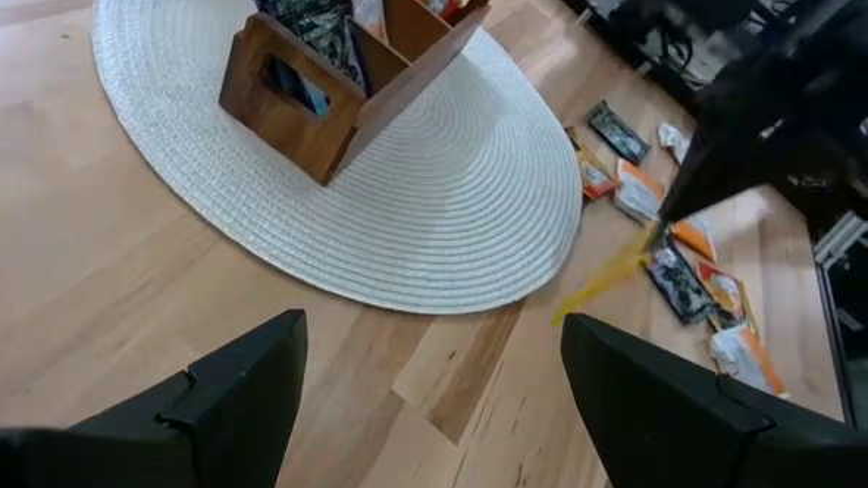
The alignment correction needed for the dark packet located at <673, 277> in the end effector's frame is 22.2 cm right and 10.1 cm down.
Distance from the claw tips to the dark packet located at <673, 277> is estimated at 37.0 cm.
